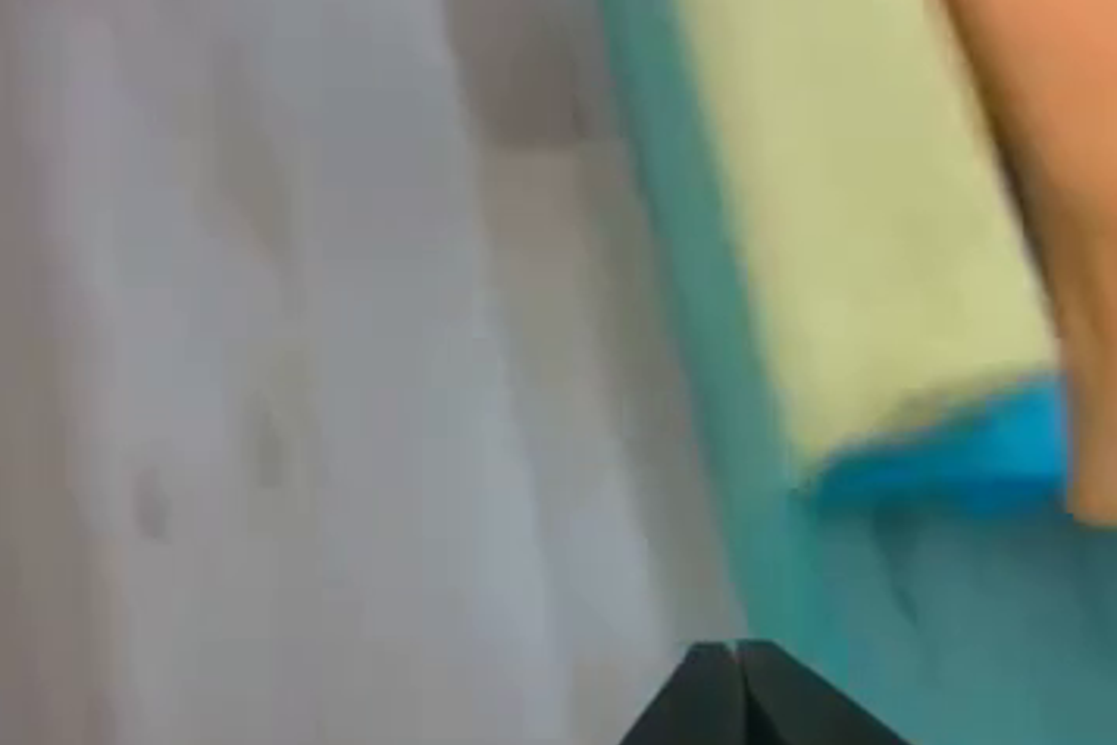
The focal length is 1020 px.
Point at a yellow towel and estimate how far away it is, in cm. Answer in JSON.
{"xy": [905, 330], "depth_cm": 18.4}
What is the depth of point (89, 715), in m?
0.213
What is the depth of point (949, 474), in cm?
21.3
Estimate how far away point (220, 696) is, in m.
0.217
